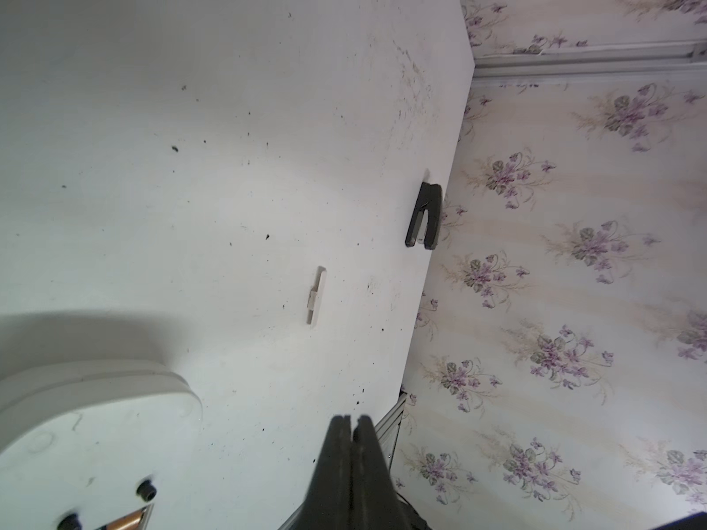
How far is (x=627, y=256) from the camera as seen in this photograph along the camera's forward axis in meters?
0.563

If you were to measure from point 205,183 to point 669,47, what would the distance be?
787 mm

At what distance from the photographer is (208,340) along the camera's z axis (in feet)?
0.685

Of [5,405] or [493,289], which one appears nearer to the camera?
[5,405]

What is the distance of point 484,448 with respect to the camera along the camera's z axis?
68.0 cm

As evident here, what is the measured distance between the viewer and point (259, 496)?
0.306m

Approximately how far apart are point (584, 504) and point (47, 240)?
34.66 inches

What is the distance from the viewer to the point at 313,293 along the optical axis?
300 mm

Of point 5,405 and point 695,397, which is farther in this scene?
point 695,397

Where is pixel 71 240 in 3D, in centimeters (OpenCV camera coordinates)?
(-12.6, -1.0, 13.4)

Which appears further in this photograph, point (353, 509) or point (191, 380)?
point (191, 380)

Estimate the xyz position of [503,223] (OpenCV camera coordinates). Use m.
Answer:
(0.337, -0.087, 0.665)

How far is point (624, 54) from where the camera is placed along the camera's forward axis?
1.784ft

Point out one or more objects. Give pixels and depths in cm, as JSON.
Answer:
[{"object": "alarm", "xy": [51, 436], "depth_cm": 11.3}]

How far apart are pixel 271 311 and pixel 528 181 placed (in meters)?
0.629

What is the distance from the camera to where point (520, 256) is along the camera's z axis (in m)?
0.648

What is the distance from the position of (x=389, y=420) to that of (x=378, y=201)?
50.7 cm

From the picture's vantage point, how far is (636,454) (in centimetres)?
55.6
